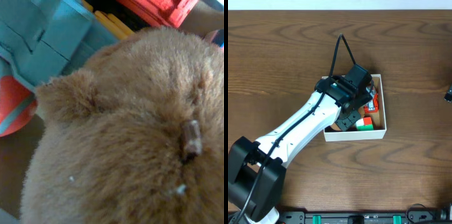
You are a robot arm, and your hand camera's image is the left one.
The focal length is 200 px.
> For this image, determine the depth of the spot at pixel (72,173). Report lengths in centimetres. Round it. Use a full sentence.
The spot at pixel (72,173) appears at a camera distance of 6 centimetres.
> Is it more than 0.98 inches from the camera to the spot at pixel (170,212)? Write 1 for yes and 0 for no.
1
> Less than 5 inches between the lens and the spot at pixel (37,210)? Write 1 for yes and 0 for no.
1
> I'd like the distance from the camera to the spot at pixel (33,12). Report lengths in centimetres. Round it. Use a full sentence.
Relative to the camera, the spot at pixel (33,12) sits at a depth of 10 centimetres.
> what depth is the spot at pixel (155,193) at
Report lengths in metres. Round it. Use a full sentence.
In this image, the depth of the spot at pixel (155,193) is roughly 0.05 metres.
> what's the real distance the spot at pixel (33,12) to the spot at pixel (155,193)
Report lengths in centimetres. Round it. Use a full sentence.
The straight-line distance between the spot at pixel (33,12) and the spot at pixel (155,193) is 10 centimetres.
